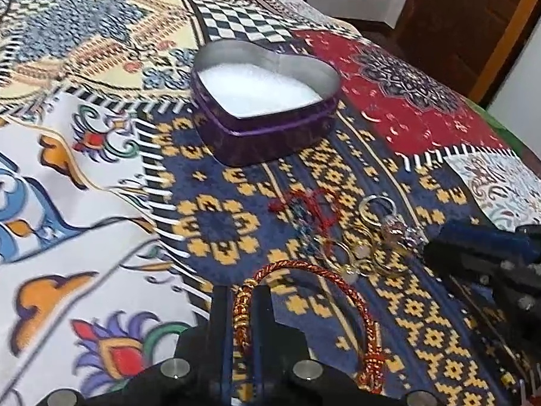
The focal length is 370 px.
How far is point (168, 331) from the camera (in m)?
0.112
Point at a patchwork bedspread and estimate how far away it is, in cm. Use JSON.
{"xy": [32, 220], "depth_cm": 14.1}
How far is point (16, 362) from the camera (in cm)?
9.0
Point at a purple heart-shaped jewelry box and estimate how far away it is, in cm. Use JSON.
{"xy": [237, 142], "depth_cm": 19.9}
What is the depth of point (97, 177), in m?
0.184
